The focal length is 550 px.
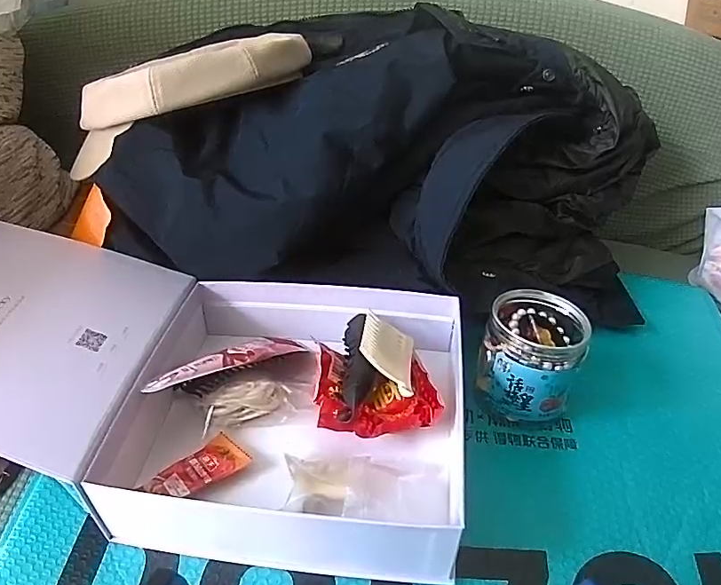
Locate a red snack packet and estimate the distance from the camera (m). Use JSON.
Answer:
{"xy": [385, 402], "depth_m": 0.371}

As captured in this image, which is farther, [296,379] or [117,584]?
[296,379]

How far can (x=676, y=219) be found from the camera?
0.724 metres

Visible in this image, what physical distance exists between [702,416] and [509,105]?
13.12 inches

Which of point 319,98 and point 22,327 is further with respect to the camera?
point 319,98

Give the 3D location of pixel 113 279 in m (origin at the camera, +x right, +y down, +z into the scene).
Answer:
(-0.207, -0.020, 0.430)

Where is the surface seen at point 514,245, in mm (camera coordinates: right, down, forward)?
(142, -48, 497)

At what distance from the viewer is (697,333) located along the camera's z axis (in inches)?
20.26

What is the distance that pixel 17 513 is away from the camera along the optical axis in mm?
321

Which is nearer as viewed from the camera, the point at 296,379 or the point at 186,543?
the point at 186,543

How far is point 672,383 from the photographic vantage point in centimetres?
44.9

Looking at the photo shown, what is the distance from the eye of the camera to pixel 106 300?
406 millimetres

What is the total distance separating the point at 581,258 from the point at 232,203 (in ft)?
1.094

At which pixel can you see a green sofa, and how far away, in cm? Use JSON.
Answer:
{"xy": [695, 106], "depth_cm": 63.2}

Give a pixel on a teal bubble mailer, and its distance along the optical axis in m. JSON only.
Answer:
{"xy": [652, 523], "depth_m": 0.323}

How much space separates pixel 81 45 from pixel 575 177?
0.644 metres

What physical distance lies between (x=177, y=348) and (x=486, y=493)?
263mm

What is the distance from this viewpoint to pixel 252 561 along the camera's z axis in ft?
0.971

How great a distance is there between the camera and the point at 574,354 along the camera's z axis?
0.366 metres

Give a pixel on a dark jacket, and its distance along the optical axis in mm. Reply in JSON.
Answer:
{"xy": [385, 140], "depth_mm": 434}

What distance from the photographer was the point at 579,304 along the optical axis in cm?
50.8

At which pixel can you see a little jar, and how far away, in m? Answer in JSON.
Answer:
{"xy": [534, 354], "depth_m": 0.367}

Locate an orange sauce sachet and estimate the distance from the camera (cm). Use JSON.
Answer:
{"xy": [200, 470], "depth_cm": 34.6}
